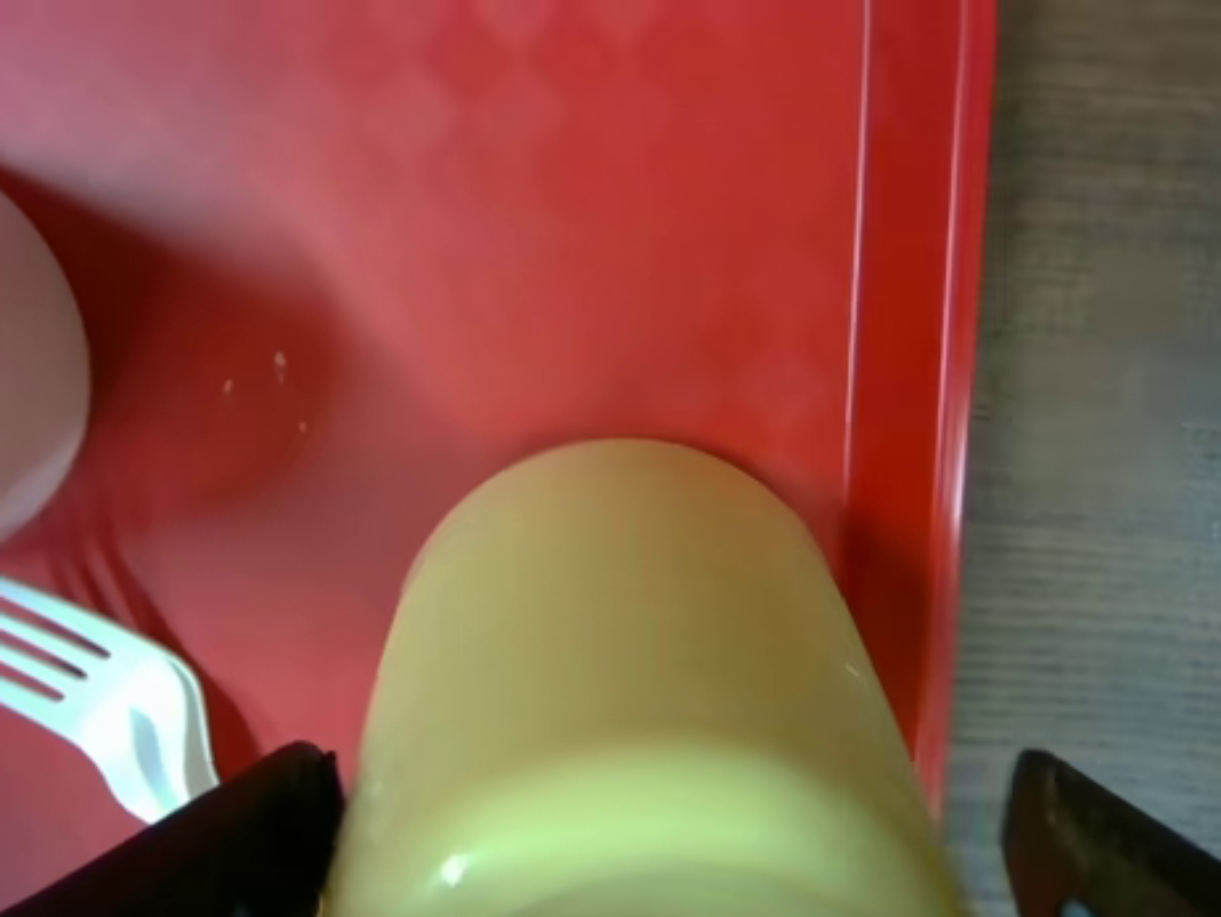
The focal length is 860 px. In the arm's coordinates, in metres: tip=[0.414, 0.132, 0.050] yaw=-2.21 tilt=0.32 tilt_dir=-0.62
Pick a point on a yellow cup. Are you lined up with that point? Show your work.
Yellow cup: pixel (635, 791)
Where the gripper would land: (664, 787)
Error right in the picture ≈ -0.003 m
Error up in the picture ≈ 0.012 m
Picture right, in the arm's axes = (cos(yaw), sin(yaw)) = (cos(-2.21), sin(-2.21)) = (-0.597, -0.803)
Picture up, in the arm's axes = (-sin(yaw), cos(yaw)) = (0.803, -0.597)
Move = error right · picture right + error up · picture up = -0.003 · (-0.597, -0.803) + 0.012 · (0.803, -0.597) = (0.011, -0.005) m
Goal = tip + move = (0.414, 0.132) + (0.011, -0.005) = (0.425, 0.127) m
Length of the move = √(0.011² + (-0.005)²) = 0.012 m
Lined up (within 0.02 m)? 0.012 < 0.02, so yes
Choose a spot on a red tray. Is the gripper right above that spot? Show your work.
Red tray: pixel (458, 233)
Where the gripper would land: (664, 787)
Error right in the picture ≈ -0.036 m
Error up in the picture ≈ 0.069 m
Picture right, in the arm's axes = (cos(yaw), sin(yaw)) = (cos(-2.21), sin(-2.21)) = (-0.597, -0.803)
Picture up, in the arm's axes = (-sin(yaw), cos(yaw)) = (0.803, -0.597)
Move = error right · picture right + error up · picture up = -0.036 · (-0.597, -0.803) + 0.069 · (0.803, -0.597) = (0.077, -0.012) m
Goal = tip + move = (0.414, 0.132) + (0.077, -0.012) = (0.491, 0.120) m
Length of the move = √(0.077² + (-0.012)²) = 0.078 m
Lined up (within 0.02 m)? 0.078 ≥ 0.02, so no
